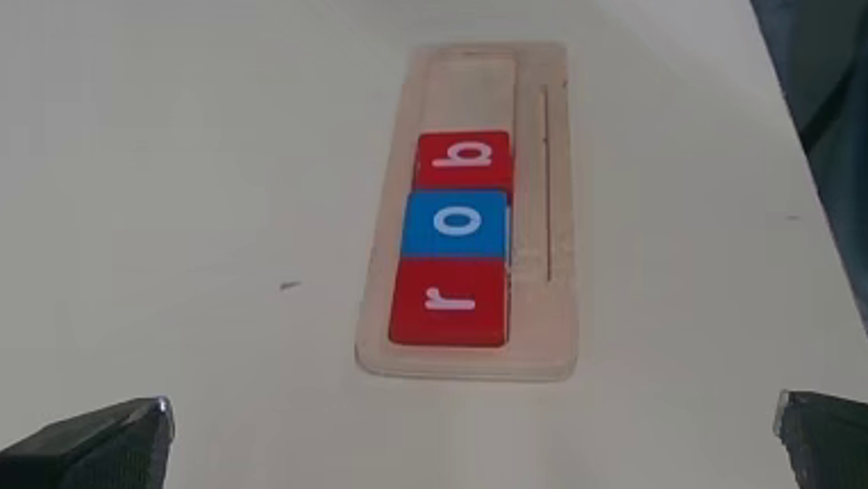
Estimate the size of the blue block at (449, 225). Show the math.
True size ~ 3.0 cm
Endpoints: (405, 225), (507, 225)
Size in pixels = 507 - 405 = 102 px
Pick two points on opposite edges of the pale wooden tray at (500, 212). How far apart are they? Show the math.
True size ~ 5.8 cm
Endpoints: (380, 212), (571, 212)
Size in pixels = 571 - 380 = 191 px
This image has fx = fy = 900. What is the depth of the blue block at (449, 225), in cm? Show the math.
Distance from the camera = focal length * true size / size in pixels = 900 * 3.0 / 102 = 26.5 cm
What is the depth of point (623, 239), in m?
0.266
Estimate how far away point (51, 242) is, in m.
0.285
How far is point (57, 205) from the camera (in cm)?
29.8
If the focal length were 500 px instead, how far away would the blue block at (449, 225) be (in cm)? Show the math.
Distance from the camera = focal length * true size / size in pixels = 500 * 3.0 / 102 = 14.7 cm
